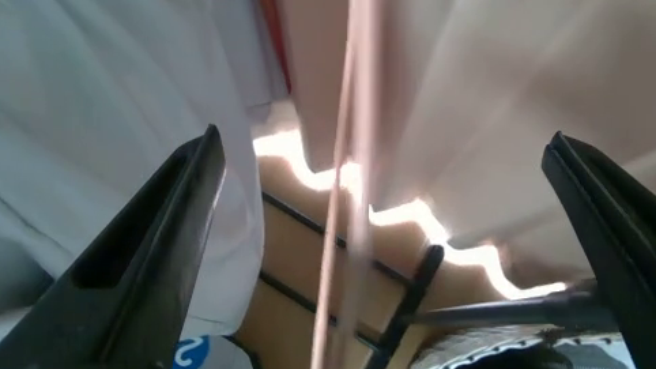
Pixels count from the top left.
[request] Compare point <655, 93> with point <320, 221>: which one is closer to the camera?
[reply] point <655, 93>
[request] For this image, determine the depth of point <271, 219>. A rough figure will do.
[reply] around 104 centimeters
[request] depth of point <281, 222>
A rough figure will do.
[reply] around 104 centimeters
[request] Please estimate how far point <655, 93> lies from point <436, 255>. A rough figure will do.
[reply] around 70 centimeters
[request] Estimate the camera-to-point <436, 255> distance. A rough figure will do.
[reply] around 98 centimeters
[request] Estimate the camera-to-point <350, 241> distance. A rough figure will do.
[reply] around 102 centimeters
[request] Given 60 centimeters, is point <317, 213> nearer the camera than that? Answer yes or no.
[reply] no
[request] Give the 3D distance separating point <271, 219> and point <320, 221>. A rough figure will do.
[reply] around 11 centimeters
